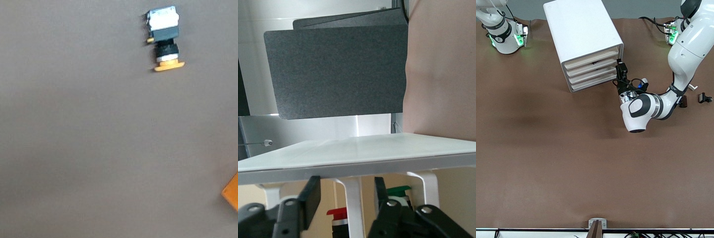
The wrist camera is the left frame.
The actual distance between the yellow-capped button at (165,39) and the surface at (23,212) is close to 31.7 centimetres.
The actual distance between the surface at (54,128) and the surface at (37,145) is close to 3.5 centimetres.
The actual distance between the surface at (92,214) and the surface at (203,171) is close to 17.4 centimetres.
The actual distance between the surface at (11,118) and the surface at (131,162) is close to 18.1 centimetres.
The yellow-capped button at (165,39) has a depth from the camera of 49.7 centimetres.
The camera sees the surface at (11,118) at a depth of 52.3 centimetres.
